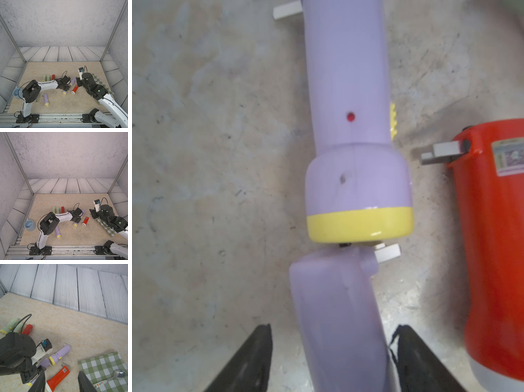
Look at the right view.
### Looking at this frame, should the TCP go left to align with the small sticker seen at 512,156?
no

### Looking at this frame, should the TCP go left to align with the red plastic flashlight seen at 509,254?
no

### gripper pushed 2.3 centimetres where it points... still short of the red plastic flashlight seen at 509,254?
no

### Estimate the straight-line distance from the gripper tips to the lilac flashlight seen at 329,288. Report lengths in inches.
1.0 inches

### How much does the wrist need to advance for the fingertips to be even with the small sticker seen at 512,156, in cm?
3.2 centimetres

